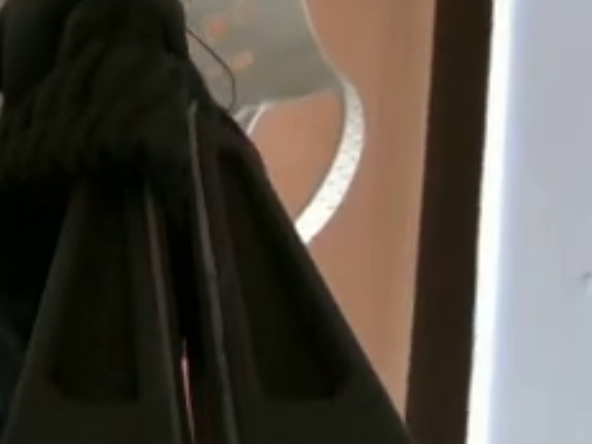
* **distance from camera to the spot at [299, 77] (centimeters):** 46.9
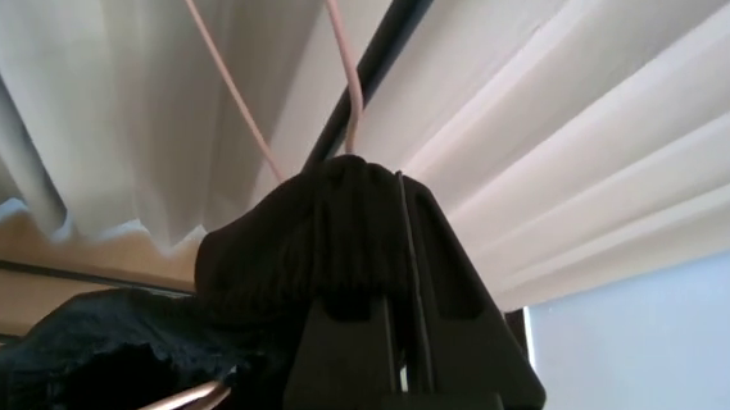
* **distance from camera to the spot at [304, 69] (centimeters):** 53.9
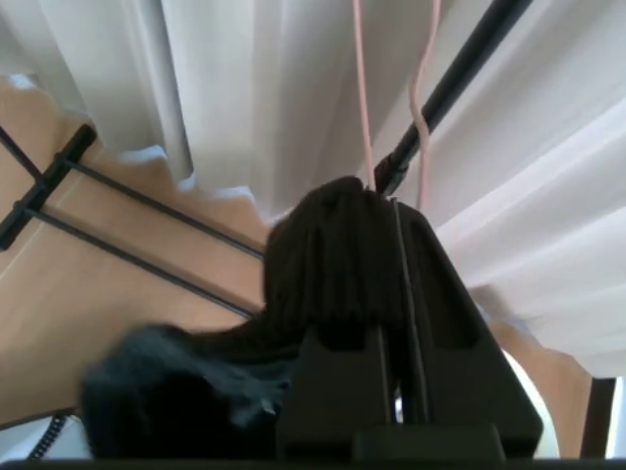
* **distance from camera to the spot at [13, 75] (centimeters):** 127.8
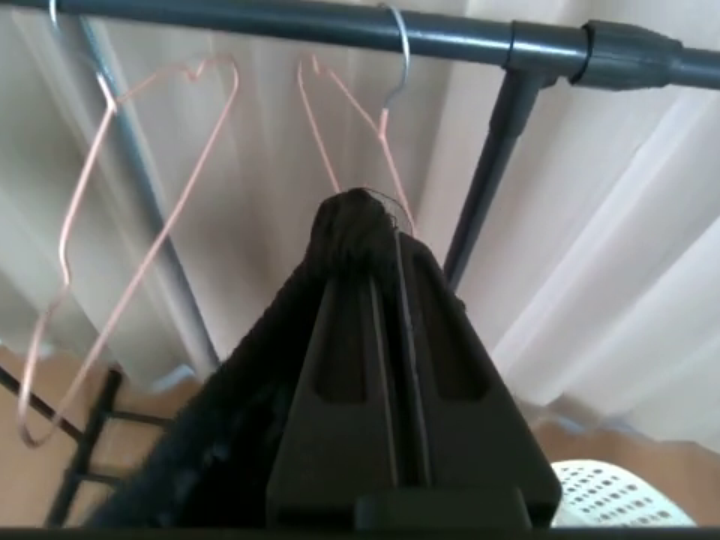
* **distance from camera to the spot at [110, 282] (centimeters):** 96.5
